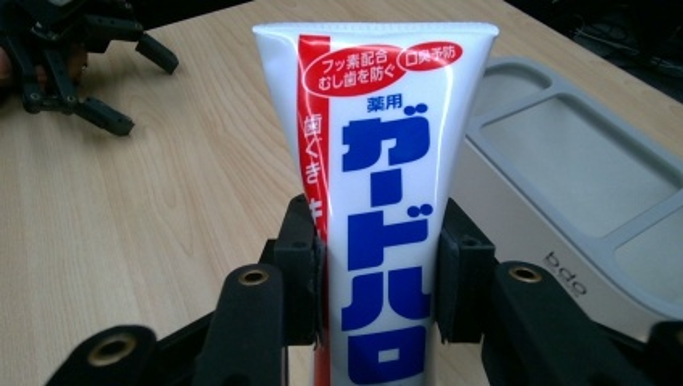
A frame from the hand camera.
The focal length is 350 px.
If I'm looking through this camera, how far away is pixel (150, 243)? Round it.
26 centimetres.

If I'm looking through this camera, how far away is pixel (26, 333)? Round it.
22 centimetres.

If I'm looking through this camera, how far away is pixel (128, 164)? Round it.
30 centimetres.

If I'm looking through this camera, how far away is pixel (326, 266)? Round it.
8 centimetres.

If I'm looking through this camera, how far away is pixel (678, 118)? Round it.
34 centimetres.

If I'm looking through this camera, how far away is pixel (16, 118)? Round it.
34 centimetres.

